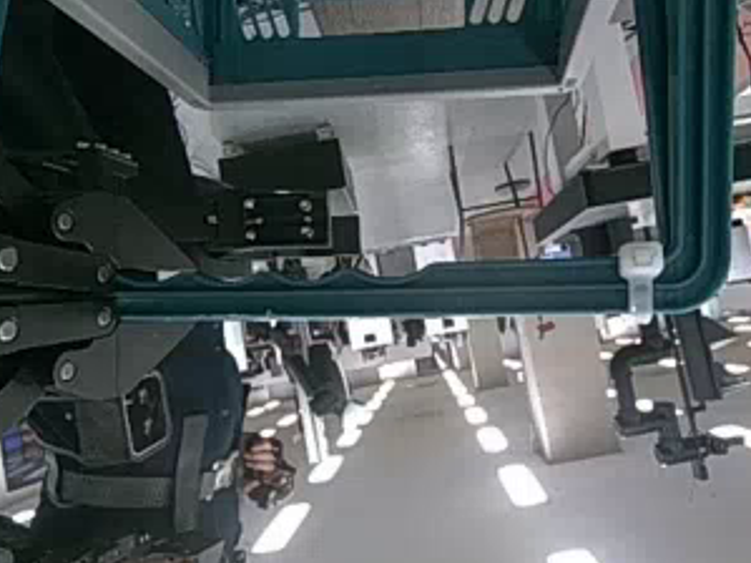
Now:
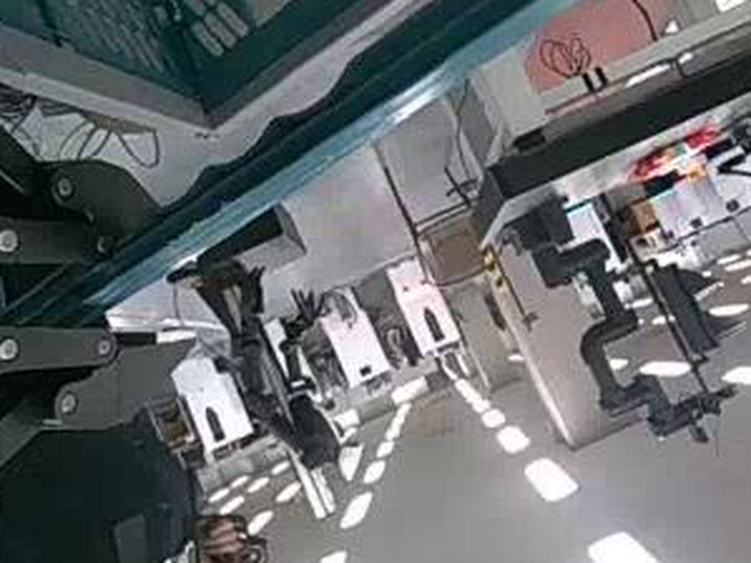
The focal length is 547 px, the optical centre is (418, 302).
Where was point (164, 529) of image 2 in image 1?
[220, 433]
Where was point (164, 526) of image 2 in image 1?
[220, 431]
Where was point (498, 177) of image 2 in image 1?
[587, 183]
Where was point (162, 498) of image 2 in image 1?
[224, 405]
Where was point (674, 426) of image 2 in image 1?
[678, 458]
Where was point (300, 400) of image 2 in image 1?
[320, 348]
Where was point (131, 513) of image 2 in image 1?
[199, 412]
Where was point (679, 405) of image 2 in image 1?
[689, 440]
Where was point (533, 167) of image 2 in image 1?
[622, 182]
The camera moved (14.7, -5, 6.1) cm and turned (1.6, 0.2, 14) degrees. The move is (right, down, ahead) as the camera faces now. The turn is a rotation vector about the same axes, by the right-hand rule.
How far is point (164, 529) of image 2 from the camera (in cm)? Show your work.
In image 1: (220, 433)
Lens distortion: small
With the camera's turn undone = (220, 433) rotated by (-1.6, -0.2, -14) degrees = (256, 494)
Shift in x = 256 - 164 = 92 px
Pixels from centre = 256 - 418 = -162 px
Depth = (focal length * move right - pixels from centre * move ahead) / shift = (547 * 14.7 - (-162) * 6.1) / 92 = (8040.9 - (-988.2)) / 92 = 9029.1 / 92 = 98.1 cm
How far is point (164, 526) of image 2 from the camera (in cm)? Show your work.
In image 1: (220, 431)
Lens distortion: small
With the camera's turn undone = (220, 431) rotated by (-1.6, -0.2, -14) degrees = (256, 492)
Shift in x = 256 - 164 = 92 px
Pixels from centre = 256 - 418 = -162 px
Depth = (focal length * move right - pixels from centre * move ahead) / shift = (547 * 14.7 - (-162) * 6.1) / 92 = (8040.9 - (-988.2)) / 92 = 9029.1 / 92 = 98.1 cm
